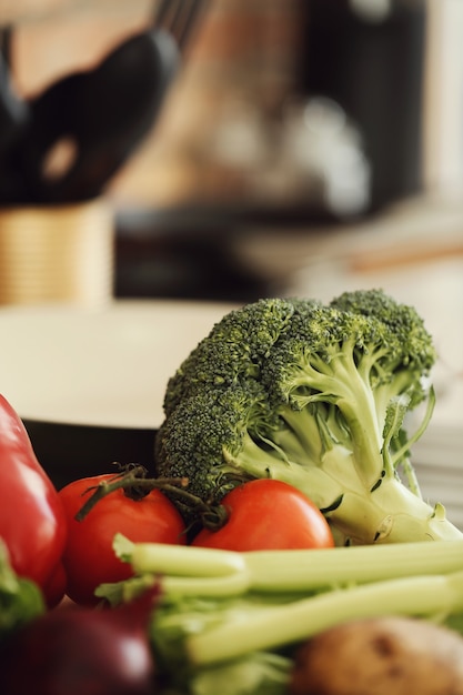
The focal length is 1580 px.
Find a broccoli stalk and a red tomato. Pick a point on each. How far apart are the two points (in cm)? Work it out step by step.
Broccoli stalk: at (309, 412), depth ≈ 84.9 cm
Red tomato: at (268, 520), depth ≈ 75.9 cm
Offset across the image ≈ 5.4 cm
Depth offset = 84.9 − 75.9 = 9.0 cm
Distance = √(offset across the image² + depth offset²) = √(5.4² + 9.0²) = 10.5 cm
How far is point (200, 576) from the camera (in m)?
0.697
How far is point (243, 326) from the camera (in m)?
0.861
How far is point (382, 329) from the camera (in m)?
0.883
